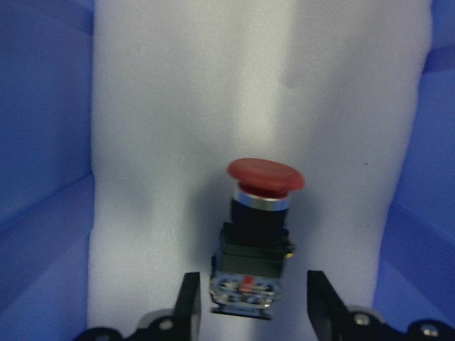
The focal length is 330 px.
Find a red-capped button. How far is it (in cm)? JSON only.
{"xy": [263, 177], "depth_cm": 16.0}
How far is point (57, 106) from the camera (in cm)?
14.3
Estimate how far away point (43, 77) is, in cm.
12.9
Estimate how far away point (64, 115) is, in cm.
14.9
